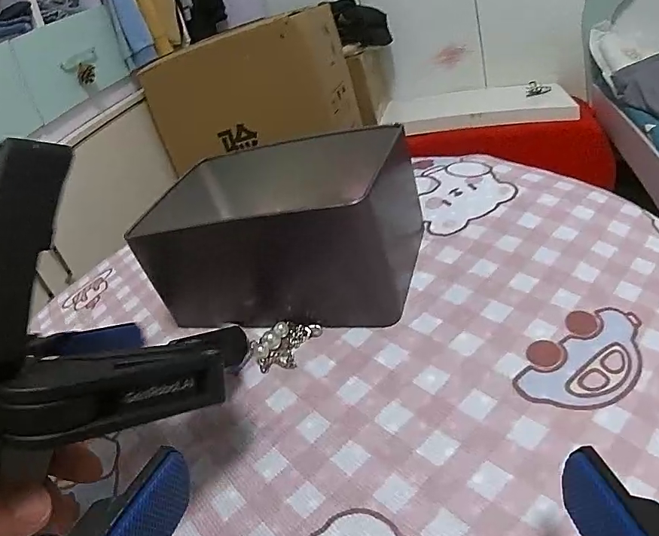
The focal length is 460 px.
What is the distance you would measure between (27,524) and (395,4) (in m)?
1.690

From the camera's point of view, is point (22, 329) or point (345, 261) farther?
point (345, 261)

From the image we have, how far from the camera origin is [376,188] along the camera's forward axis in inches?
7.82

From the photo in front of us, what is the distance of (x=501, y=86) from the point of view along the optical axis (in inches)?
59.77

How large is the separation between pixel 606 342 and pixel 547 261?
63 millimetres

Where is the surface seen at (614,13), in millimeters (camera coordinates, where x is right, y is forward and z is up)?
(938, 1207, 915)

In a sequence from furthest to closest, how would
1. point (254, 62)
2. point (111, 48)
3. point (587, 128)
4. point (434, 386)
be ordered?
1. point (587, 128)
2. point (111, 48)
3. point (254, 62)
4. point (434, 386)

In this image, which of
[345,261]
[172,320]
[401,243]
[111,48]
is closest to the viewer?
[345,261]

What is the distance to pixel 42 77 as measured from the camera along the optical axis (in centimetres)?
88.0

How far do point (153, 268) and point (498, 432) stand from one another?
19.4cm

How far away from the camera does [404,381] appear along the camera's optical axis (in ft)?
0.631

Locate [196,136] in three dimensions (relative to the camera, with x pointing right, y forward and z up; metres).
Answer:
(-0.336, 1.111, 0.335)

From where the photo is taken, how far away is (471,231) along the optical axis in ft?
0.864

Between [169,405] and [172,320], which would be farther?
[172,320]

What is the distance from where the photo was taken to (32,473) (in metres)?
0.121

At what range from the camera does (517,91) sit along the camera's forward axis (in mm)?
1422

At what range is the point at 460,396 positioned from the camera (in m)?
0.177

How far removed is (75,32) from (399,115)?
102.8cm

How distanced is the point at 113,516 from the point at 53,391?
5.6cm

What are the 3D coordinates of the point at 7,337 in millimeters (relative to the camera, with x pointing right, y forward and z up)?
(-102, 120, -18)

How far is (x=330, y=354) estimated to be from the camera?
0.715ft

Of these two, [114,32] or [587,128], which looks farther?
[587,128]

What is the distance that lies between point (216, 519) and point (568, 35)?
172.9 cm
